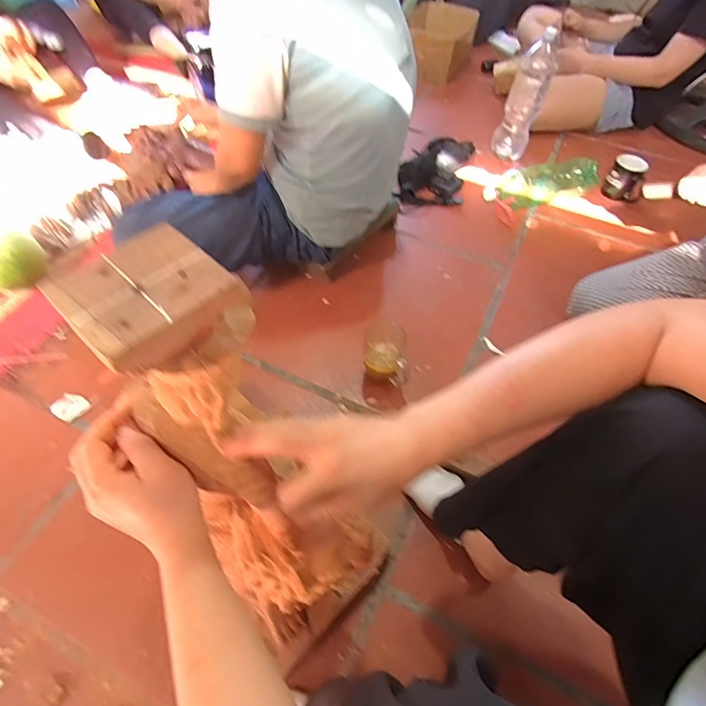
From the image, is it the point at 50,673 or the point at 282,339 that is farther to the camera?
the point at 282,339

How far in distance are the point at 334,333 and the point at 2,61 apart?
1.37 meters

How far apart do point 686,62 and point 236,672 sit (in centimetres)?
193.6

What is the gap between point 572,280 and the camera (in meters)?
1.01

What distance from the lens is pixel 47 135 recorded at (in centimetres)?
120.1

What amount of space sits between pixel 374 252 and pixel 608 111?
109.0 cm

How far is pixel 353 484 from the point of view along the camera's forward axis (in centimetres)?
32.5

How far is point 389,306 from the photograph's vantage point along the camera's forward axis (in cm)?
92.5

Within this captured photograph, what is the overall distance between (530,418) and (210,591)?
0.28m

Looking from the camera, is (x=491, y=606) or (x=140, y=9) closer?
(x=491, y=606)

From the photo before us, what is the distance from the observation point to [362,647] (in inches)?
23.05

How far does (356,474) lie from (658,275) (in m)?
0.82

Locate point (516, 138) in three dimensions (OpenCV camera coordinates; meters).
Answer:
(0.498, -0.653, 1.283)

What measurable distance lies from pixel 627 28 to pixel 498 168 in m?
0.71

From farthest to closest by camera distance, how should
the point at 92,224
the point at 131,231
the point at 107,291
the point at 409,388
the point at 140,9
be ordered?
1. the point at 140,9
2. the point at 92,224
3. the point at 409,388
4. the point at 131,231
5. the point at 107,291

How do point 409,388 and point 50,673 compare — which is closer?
point 50,673

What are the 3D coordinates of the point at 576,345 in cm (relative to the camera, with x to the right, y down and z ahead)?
(18.1, -0.6, 34.2)

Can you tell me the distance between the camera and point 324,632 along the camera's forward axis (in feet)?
1.93

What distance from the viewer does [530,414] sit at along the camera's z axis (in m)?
0.34

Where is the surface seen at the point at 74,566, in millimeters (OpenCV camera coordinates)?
(-418, 321, 632)

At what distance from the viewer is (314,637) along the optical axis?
56.3 cm

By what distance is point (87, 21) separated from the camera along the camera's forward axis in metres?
1.91

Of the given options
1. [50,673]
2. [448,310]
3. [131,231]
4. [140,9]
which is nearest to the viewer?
[50,673]
